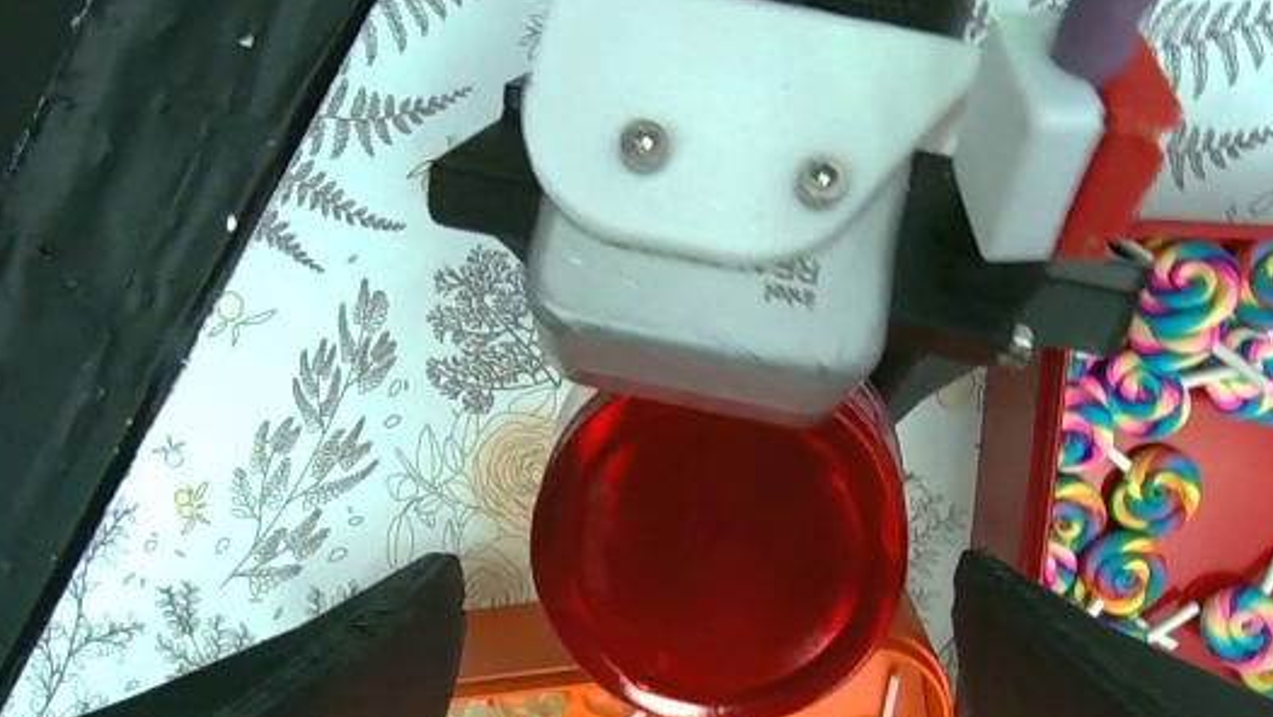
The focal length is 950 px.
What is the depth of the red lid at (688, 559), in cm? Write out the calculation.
Actual size ≈ 6.1 cm
Opposite edges: (531, 562), (906, 555)
Size in pixels = √((906 − 531)² + (562 − 555)²) = 375 px
Distance = focal length × actual size ÷ size in pixels = 950 × 6.1 ÷ 375 = 15.5 cm
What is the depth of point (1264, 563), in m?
0.287
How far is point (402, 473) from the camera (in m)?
0.292
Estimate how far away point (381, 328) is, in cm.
28.2
